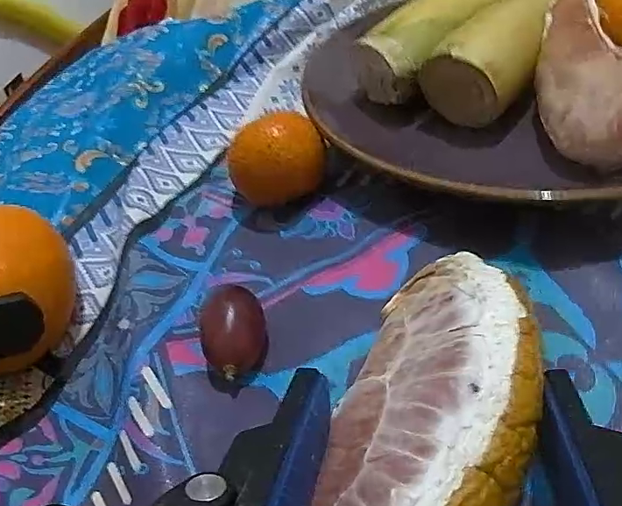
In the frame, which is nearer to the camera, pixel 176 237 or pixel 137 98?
pixel 176 237

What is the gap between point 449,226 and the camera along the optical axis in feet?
0.56

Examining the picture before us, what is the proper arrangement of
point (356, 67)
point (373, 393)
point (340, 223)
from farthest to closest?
point (356, 67) > point (340, 223) > point (373, 393)

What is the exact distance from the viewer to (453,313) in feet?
0.37

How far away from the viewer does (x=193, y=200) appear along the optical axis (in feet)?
0.70

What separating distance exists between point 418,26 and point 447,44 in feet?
0.09

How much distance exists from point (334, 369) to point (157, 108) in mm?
185

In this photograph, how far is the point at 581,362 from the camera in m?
0.13

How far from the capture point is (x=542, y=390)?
0.327 feet

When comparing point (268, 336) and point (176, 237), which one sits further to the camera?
point (176, 237)

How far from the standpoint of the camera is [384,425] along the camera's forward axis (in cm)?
10.1

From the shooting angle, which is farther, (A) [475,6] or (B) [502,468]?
(A) [475,6]

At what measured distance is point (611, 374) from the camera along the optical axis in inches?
4.87

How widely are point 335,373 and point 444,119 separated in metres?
0.12

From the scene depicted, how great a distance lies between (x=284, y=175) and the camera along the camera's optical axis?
0.18 metres

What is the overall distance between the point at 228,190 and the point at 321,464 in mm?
134

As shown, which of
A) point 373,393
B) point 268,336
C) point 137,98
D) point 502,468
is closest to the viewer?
point 502,468

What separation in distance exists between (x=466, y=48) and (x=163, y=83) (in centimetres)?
16.6

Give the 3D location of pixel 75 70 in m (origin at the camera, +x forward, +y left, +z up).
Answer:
(0.383, 0.191, 0.139)

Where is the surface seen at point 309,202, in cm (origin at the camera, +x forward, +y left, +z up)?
(19.8, 0.1, 1.8)

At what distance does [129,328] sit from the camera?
172 mm

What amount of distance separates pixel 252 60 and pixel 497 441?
25.4 centimetres

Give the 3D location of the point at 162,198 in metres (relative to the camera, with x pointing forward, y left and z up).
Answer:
(0.223, 0.063, 0.022)
